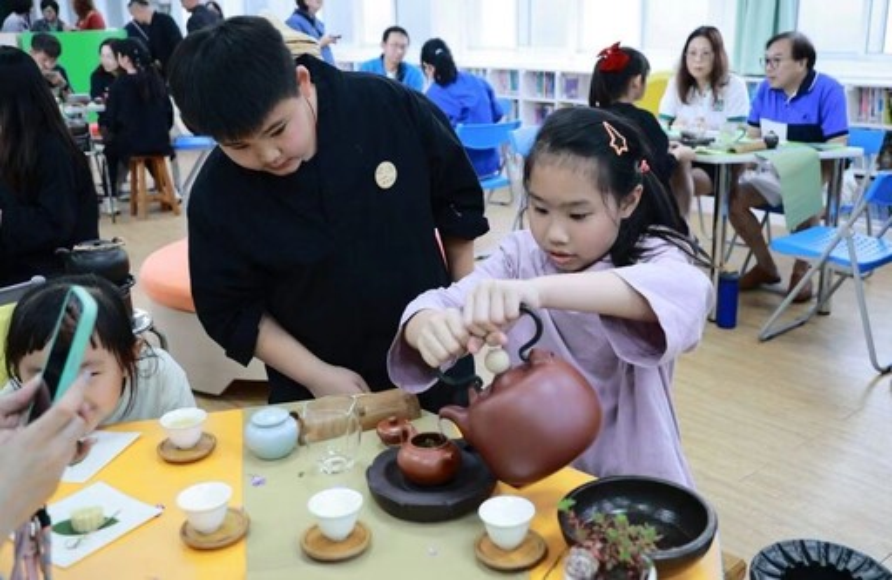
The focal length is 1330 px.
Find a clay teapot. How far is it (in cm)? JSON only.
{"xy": [530, 417], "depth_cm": 169.7}
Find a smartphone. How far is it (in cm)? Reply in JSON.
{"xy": [65, 349], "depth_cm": 148.0}
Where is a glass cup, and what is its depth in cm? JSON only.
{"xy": [331, 432], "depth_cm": 199.2}
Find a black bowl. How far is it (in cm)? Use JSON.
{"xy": [650, 509], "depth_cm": 174.0}
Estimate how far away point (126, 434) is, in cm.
206.1
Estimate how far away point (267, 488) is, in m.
1.867
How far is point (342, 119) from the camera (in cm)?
216.3
